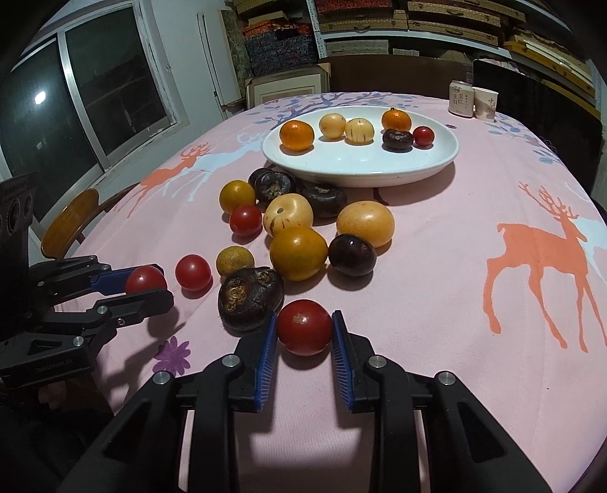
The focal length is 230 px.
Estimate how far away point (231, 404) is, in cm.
6.3
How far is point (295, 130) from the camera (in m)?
0.272
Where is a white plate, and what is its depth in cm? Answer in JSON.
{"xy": [340, 163], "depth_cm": 26.3}
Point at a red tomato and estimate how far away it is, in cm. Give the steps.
Pixel: (304, 325)
Opposite edges: (284, 307), (324, 347)
Span in pixels = √((324 − 284)² + (347 − 307)²) = 57 px
Real span ≈ 2.9 cm
Depth = focal length × real span / span in pixels = 230 × 2.9 / 57 = 11.7 cm
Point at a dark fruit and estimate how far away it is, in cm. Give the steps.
Pixel: (353, 255)
Opposite edges: (329, 244), (373, 266)
Span in pixels = √((373 − 329)² + (266 − 244)²) = 49 px
Real span ≈ 3.2 cm
Depth = focal length × real span / span in pixels = 230 × 3.2 / 49 = 15.0 cm
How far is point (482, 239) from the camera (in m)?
0.157
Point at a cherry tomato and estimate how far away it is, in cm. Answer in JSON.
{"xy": [192, 271], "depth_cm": 16.3}
